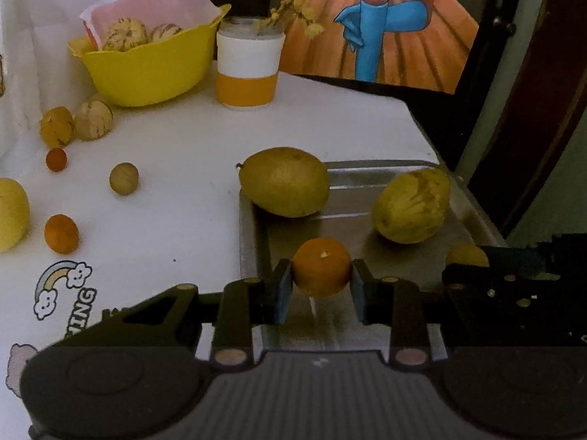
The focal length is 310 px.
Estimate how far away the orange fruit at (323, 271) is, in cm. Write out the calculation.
Physical size: about 2.9 cm
Endpoints: (318, 237), (327, 297)
Size in the image = sqrt((327 - 318)^2 + (297 - 237)^2) = 61 px
Distance = focal length * physical size / size in the image = 310 * 2.9 / 61 = 14.7 cm
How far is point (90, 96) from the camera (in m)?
0.34
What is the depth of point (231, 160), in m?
0.28
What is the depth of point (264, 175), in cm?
20.7
